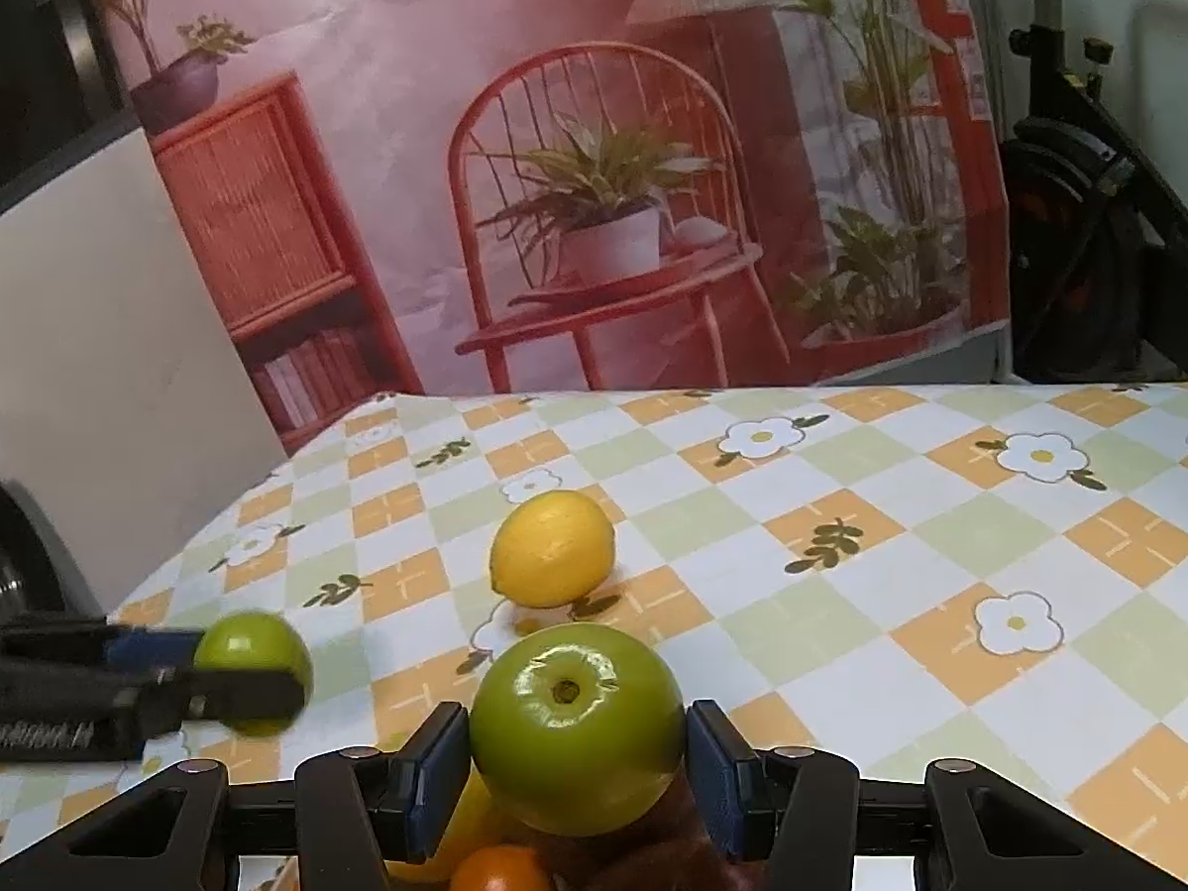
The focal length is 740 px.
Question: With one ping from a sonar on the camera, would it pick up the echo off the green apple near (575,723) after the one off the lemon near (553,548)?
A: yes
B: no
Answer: B

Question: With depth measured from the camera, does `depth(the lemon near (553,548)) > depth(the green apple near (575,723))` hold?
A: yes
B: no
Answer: A

